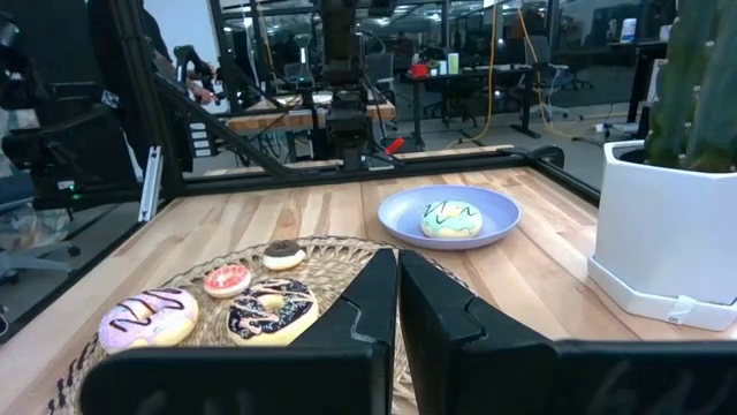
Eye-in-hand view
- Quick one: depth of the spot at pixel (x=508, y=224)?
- Around 495 mm.
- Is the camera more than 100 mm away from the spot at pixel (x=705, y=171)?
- Yes.
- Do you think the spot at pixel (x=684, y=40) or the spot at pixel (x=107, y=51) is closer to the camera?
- The spot at pixel (x=684, y=40).
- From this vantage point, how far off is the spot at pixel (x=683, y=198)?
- Around 286 mm.
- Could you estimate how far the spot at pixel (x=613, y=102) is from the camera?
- Around 4318 mm.
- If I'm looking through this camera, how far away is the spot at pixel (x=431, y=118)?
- Around 4280 mm.
